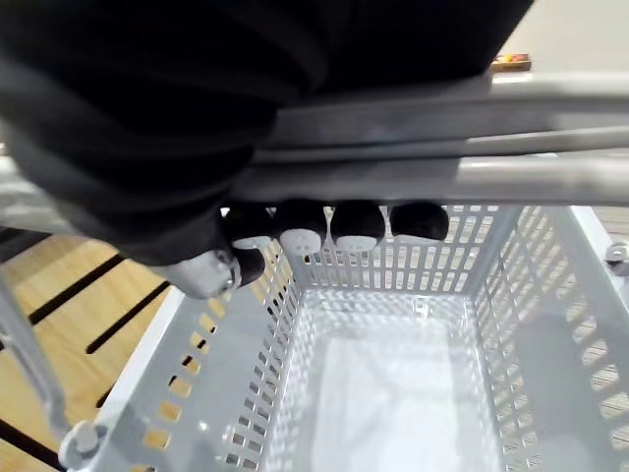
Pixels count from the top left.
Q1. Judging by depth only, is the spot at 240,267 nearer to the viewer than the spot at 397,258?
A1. yes

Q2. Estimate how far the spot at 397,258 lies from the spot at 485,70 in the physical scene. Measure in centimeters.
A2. 29.7

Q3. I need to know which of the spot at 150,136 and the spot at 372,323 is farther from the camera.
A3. spot at 372,323

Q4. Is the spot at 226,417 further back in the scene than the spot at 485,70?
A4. yes

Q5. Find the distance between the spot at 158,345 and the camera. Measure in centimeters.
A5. 17.4

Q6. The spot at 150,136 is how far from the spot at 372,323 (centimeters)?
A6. 36.7

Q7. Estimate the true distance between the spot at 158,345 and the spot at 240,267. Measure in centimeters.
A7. 11.0

